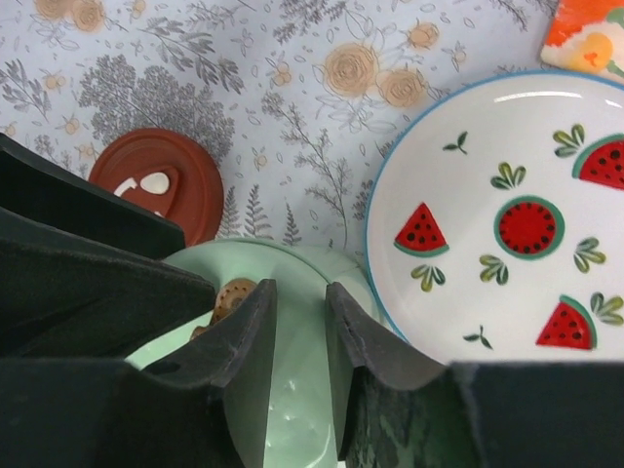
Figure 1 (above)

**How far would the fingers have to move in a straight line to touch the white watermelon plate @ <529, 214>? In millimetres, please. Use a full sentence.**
The straight-line distance between the gripper tips and the white watermelon plate @ <529, 214> is 193 millimetres.

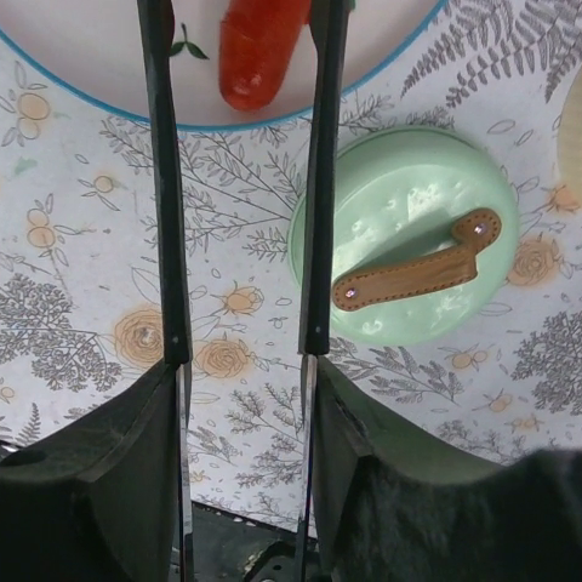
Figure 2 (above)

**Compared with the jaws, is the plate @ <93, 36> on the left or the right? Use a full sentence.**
Relative to my fingers, the plate @ <93, 36> is on my left.

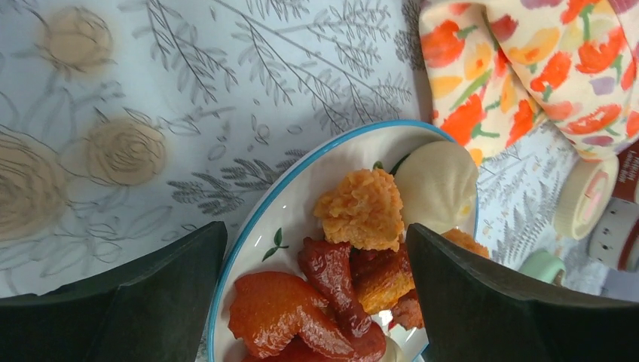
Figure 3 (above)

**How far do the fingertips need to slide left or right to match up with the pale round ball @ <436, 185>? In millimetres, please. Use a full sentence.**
To line the gripper up with the pale round ball @ <436, 185>, it needs to move 59 millimetres right.

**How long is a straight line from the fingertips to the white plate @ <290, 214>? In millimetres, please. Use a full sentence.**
The distance separating the white plate @ <290, 214> from the fingertips is 14 millimetres.

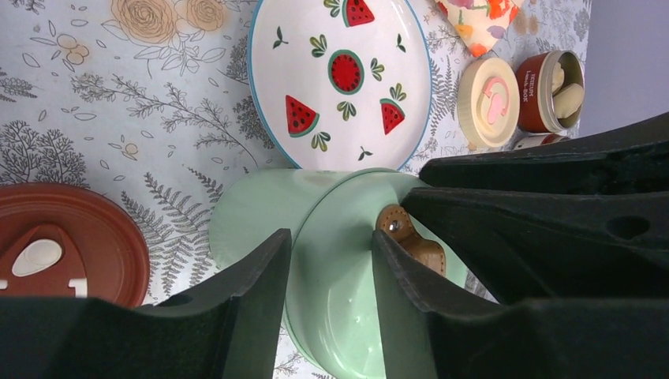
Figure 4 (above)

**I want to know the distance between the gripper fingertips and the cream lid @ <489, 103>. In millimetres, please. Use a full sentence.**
The Euclidean distance from the gripper fingertips to the cream lid @ <489, 103> is 374 millimetres.

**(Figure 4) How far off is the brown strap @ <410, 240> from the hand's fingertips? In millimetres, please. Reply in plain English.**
Straight-line range from the fingertips to the brown strap @ <410, 240>: 36 millimetres.

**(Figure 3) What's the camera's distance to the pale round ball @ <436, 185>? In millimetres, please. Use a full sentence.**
From the lens, the pale round ball @ <436, 185> is about 160 millimetres away.

